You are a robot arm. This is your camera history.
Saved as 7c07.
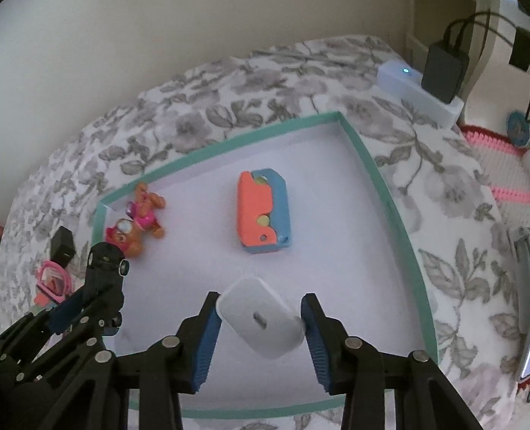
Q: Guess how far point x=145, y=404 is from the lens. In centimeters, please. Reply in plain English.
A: Point x=145, y=404 sits 4.0 cm from the camera.
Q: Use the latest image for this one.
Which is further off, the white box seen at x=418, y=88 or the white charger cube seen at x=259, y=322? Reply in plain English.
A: Of the white box seen at x=418, y=88 and the white charger cube seen at x=259, y=322, the one with the larger depth is the white box.
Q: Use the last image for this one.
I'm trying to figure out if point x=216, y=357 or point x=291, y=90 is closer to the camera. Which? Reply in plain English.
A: Between point x=216, y=357 and point x=291, y=90, the one that comes first in depth is point x=216, y=357.
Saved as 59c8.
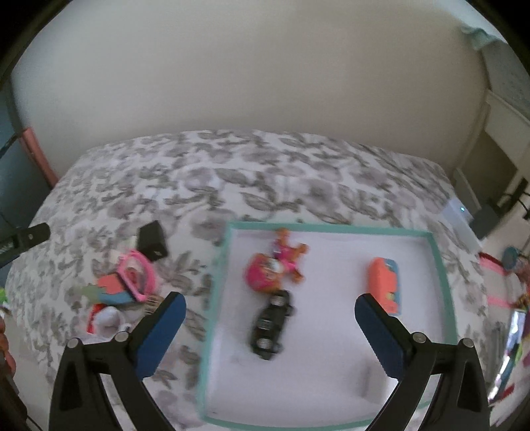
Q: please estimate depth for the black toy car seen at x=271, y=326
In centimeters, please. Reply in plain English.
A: The distance from the camera to the black toy car seen at x=271, y=326 is 17.6 cm.
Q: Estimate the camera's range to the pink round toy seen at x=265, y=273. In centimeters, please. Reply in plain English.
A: The pink round toy seen at x=265, y=273 is at a depth of 20.3 cm.
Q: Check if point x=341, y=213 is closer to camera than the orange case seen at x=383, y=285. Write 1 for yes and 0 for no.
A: 0
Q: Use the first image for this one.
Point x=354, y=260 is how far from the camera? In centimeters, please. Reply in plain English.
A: From the lens, point x=354, y=260 is about 16.9 cm away.
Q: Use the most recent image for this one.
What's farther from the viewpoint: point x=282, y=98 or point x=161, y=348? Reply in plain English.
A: Of point x=282, y=98 and point x=161, y=348, the one sitting further away is point x=282, y=98.
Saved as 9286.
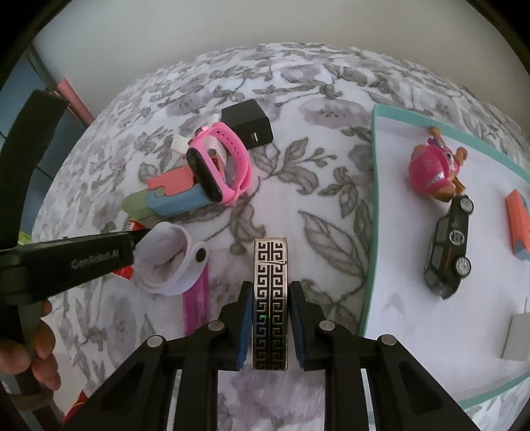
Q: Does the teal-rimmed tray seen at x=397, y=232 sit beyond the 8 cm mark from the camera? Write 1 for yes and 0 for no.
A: 1
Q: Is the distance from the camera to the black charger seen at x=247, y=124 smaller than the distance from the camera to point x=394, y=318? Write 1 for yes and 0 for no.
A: 0
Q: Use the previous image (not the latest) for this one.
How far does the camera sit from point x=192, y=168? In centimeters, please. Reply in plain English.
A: Measured from the camera, point x=192, y=168 is 36.6 cm away.
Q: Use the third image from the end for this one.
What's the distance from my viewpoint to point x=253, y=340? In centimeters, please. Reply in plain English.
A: Point x=253, y=340 appears at a camera distance of 9.1 cm.
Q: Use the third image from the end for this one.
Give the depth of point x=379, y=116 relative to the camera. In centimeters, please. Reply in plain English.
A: From the lens, point x=379, y=116 is about 22.6 cm away.
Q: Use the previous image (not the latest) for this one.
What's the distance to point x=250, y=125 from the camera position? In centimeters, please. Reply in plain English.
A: Point x=250, y=125 is at a depth of 46.7 cm.
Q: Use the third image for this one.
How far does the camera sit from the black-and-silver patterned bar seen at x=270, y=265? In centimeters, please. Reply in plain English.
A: Looking through the camera, the black-and-silver patterned bar seen at x=270, y=265 is about 11.7 cm away.
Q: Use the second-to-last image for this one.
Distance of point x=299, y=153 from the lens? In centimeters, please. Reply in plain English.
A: The image puts point x=299, y=153 at a depth of 38.0 cm.
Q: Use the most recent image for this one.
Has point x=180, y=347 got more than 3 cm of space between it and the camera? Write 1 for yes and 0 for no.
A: 1
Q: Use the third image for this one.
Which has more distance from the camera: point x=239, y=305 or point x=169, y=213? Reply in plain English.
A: Given point x=169, y=213 and point x=239, y=305, the farther one from the lens is point x=169, y=213.
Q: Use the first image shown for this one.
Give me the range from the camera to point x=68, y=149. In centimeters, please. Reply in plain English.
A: Point x=68, y=149 appears at a camera distance of 42.0 cm.
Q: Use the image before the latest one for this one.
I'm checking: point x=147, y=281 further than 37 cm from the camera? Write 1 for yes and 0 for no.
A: 0
